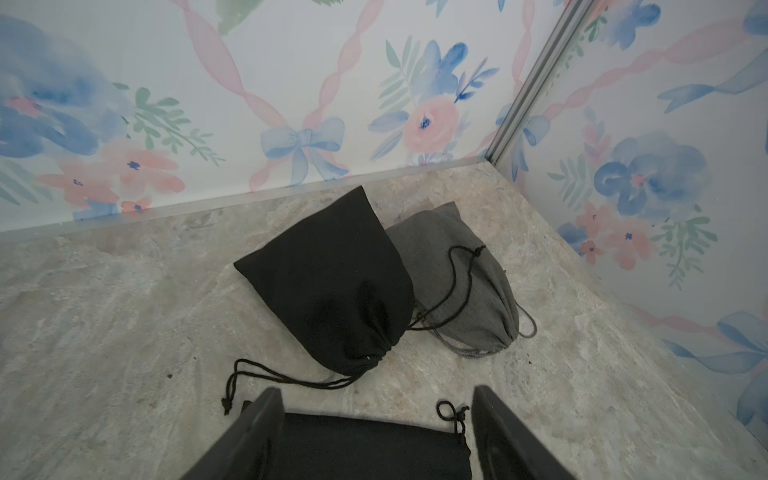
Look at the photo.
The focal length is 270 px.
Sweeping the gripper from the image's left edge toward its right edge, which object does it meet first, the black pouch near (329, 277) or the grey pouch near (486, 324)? the black pouch
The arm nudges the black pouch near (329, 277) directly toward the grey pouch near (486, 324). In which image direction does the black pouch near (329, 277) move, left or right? right
